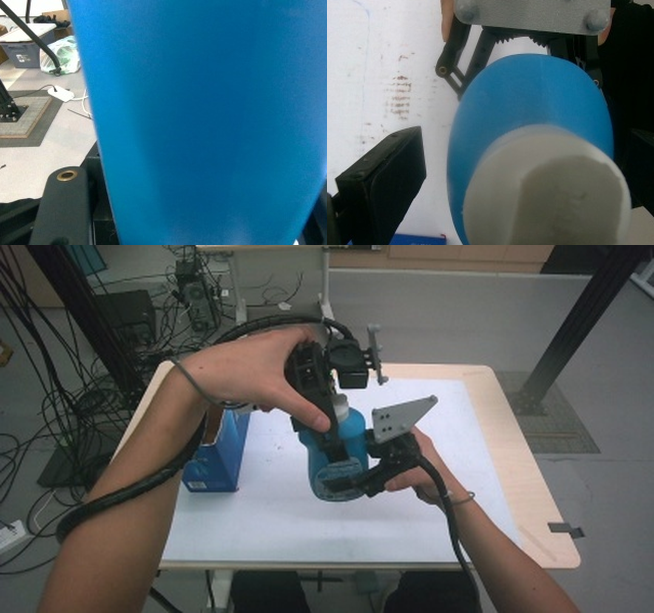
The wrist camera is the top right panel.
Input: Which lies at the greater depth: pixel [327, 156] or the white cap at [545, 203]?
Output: pixel [327, 156]
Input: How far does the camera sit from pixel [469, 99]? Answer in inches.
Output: 4.0
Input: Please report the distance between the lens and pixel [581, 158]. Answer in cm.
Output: 6.3
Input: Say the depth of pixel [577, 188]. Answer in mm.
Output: 63
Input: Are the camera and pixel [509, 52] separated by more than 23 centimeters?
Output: Yes
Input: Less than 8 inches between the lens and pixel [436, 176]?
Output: No
